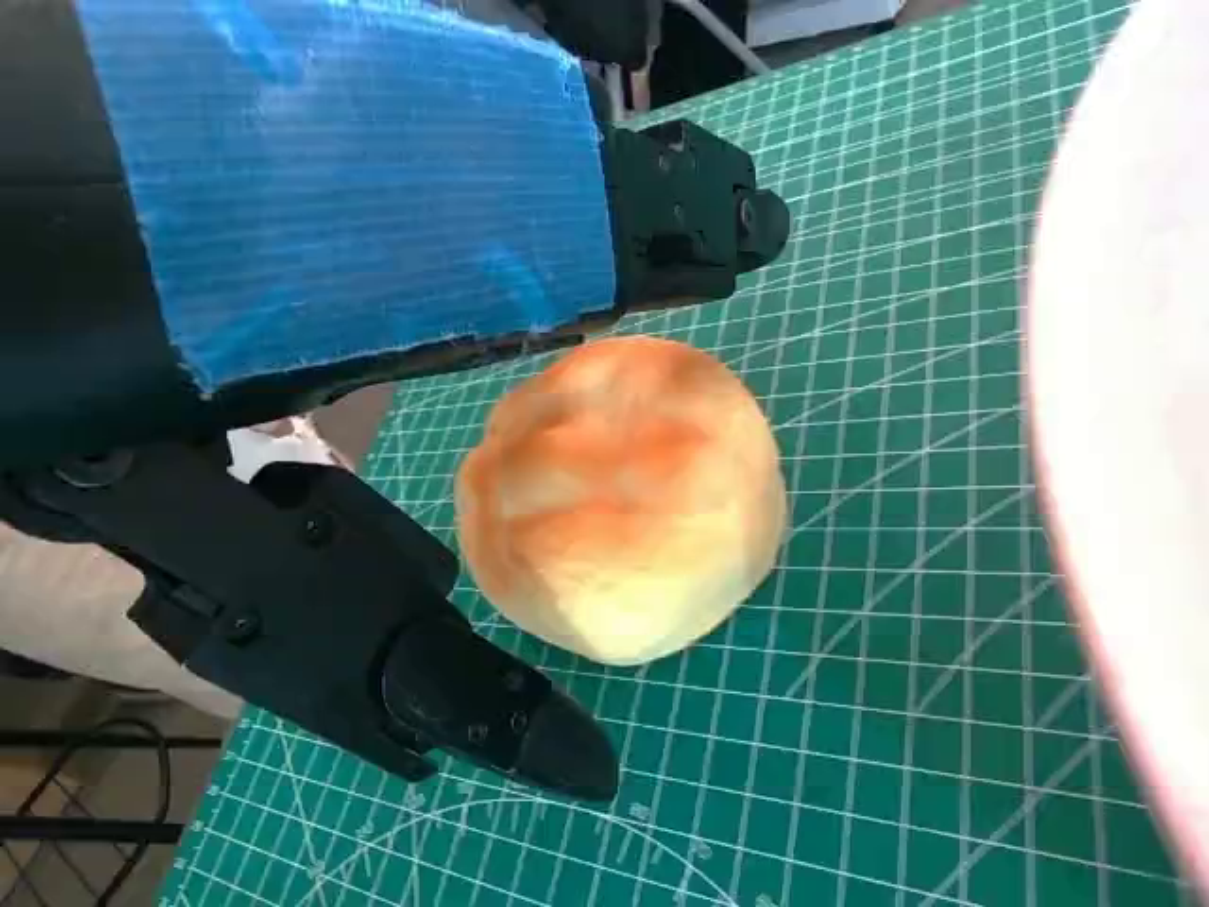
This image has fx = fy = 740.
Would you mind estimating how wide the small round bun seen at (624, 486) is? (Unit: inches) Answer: About 2.8 inches, judging by the image.
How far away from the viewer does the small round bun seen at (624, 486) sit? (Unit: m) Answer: Estimated at 0.145 meters.
